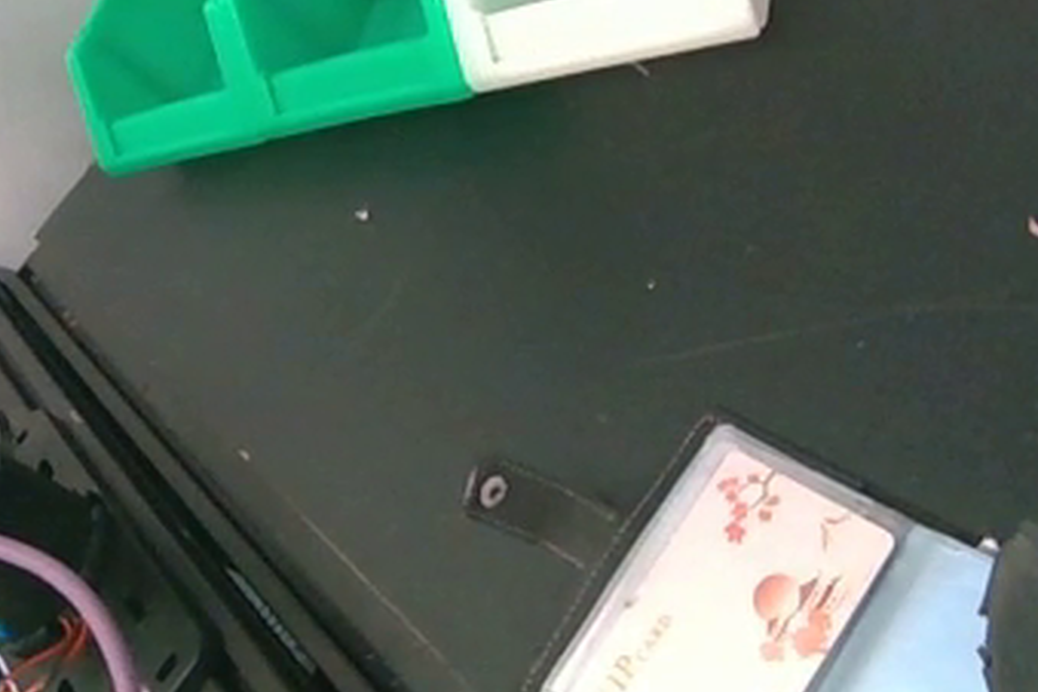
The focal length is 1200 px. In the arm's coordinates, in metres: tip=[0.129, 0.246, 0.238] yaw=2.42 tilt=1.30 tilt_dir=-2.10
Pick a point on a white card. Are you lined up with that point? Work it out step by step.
White card: pixel (693, 662)
Where the gripper would land if lowered straight down: below the image
Gap right in the image ≈ -0.067 m
Gap up in the image ≈ 0.085 m
Image right, in the arm's axes = (cos(yaw), sin(yaw)) = (cos(2.42), sin(2.42)) = (-0.751, 0.661)
Image up, in the arm's axes = (-sin(yaw), cos(yaw)) = (-0.661, -0.751)
Move = gap right × image right + gap up × image up = -0.067 × (-0.751, 0.661) + 0.085 × (-0.661, -0.751) = (-0.006, -0.108) m
Target = tip + move = (0.129, 0.246) + (-0.006, -0.108) = (0.123, 0.138) m
Distance to move = √((-0.006)² + (-0.108)²) = 0.108 m
Lined up (within 0.02 m)? 0.108 ≥ 0.02, so no
